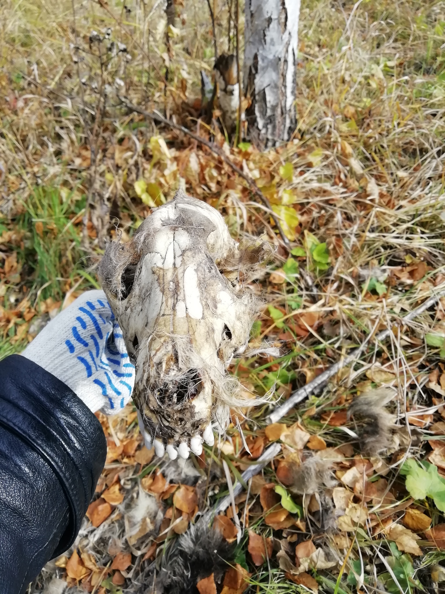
Straight-line distance, the canine tooth at (144, 432) to the bleached skull at (181, 319): 3 in.
The bleached skull at (181, 319) appears at a camera distance of 12 in.
